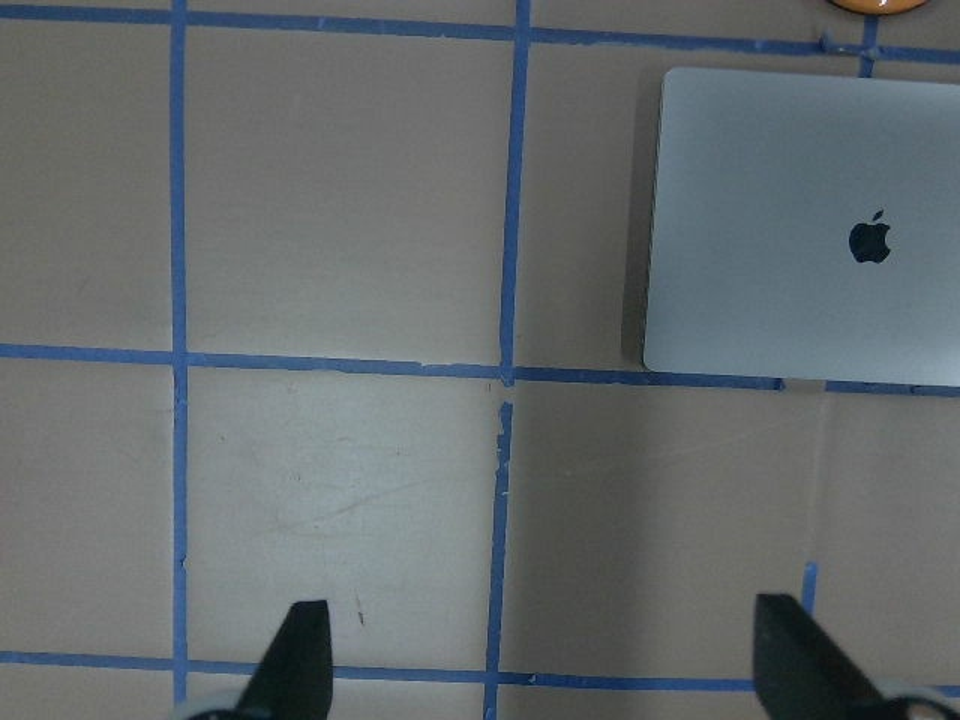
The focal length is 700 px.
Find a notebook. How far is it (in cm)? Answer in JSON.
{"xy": [804, 227], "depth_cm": 49.9}
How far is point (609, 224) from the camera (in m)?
0.508
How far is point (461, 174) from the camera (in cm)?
50.4
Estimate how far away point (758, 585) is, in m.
0.538
